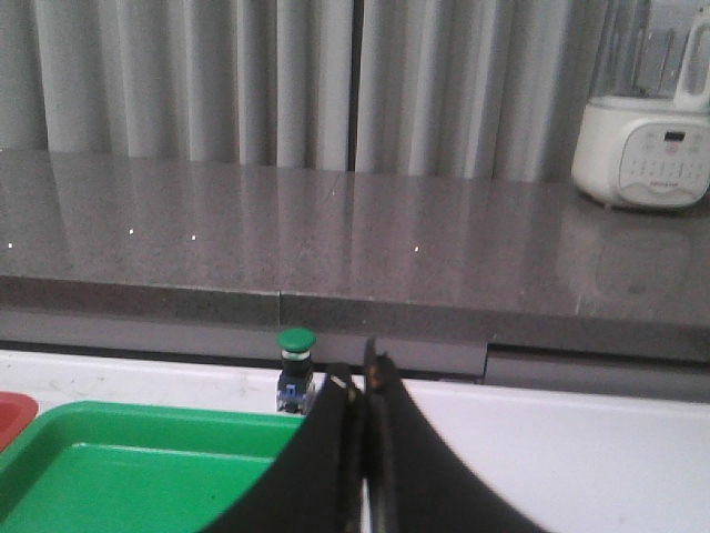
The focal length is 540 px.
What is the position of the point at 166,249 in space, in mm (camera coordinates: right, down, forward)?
(-230, -5, 681)

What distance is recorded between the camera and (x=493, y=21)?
104.5 cm

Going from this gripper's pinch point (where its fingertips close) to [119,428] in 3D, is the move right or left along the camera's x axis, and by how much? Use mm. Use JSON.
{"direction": "left", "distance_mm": 206}

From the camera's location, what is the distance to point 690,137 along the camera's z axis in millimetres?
868

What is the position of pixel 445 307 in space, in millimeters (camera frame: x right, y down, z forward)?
(98, 56, 570)

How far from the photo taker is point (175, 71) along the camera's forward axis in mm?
1142

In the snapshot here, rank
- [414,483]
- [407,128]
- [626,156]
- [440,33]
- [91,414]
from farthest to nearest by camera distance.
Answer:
[407,128]
[440,33]
[626,156]
[91,414]
[414,483]

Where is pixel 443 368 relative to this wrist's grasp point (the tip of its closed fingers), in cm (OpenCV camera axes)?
(10.0, 9.7, 50.0)

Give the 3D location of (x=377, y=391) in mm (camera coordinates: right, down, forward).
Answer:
(5, 24, 97)

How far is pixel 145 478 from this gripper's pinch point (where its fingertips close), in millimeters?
403

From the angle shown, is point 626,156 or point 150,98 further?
point 150,98

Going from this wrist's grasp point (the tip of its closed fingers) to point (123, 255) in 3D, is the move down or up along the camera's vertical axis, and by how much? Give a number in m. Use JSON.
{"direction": "up", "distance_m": 0.029}

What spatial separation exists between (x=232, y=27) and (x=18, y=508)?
37.35 inches

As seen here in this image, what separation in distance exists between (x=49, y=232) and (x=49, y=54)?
1.941ft

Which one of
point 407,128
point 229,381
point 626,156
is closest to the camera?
point 229,381

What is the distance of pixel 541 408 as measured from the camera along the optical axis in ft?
1.89

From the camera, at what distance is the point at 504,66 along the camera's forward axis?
1094 mm

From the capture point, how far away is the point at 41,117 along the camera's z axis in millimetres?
1207

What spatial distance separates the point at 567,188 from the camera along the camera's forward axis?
3.662 feet

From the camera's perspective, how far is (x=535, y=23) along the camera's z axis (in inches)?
42.44

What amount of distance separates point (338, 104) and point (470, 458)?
808mm

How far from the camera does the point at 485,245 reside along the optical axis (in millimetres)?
759

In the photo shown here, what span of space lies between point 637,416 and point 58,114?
1.18 metres

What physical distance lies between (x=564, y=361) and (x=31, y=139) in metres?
1.17

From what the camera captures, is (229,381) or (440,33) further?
(440,33)

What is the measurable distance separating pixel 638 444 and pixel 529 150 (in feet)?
2.46

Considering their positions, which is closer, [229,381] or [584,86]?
[229,381]
